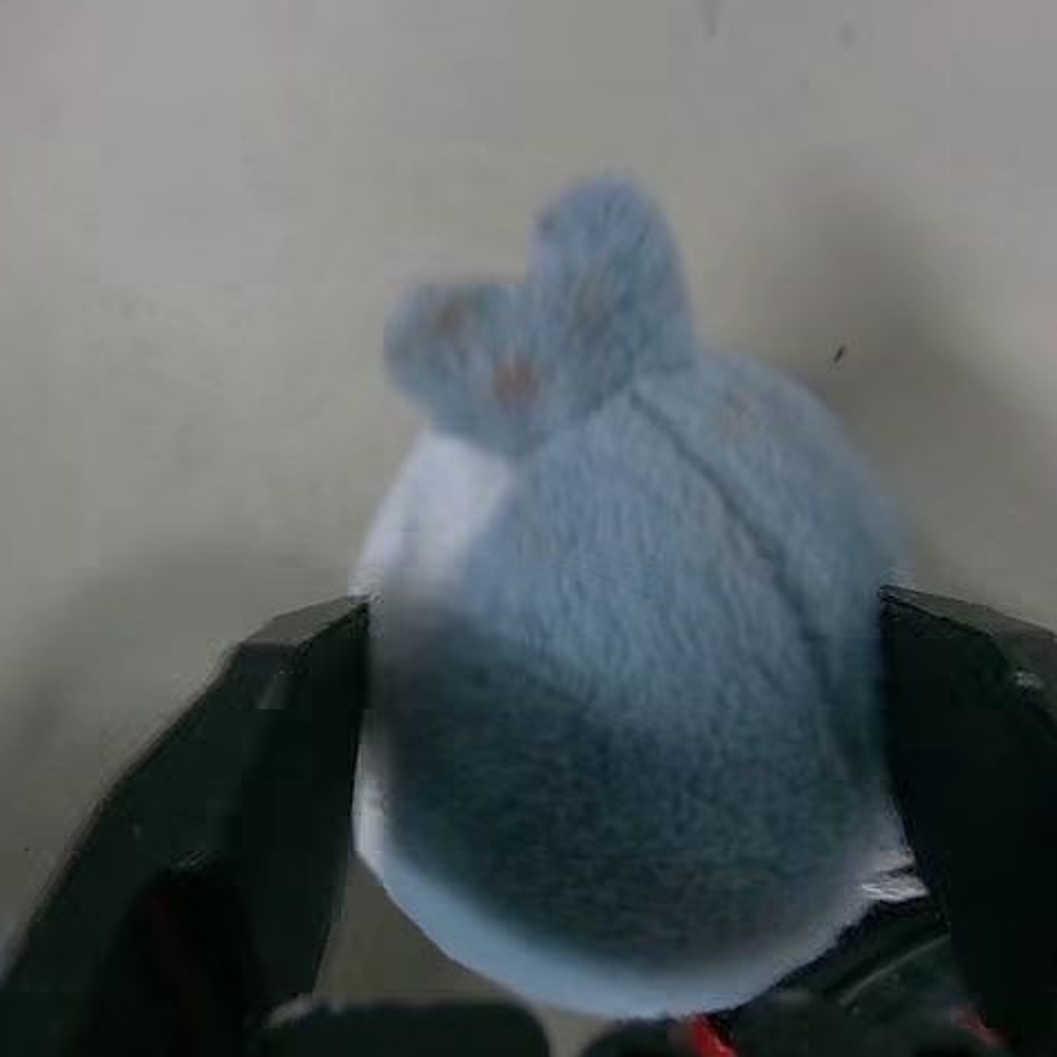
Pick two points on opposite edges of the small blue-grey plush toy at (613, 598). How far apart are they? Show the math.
Real span ≈ 5.4 cm
Endpoints: (370, 602), (877, 595)
Span in the image = √((877 − 370)² + (602 − 595)²) = 507 px
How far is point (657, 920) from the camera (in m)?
0.084
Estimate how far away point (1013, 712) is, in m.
0.071
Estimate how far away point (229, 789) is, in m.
0.064
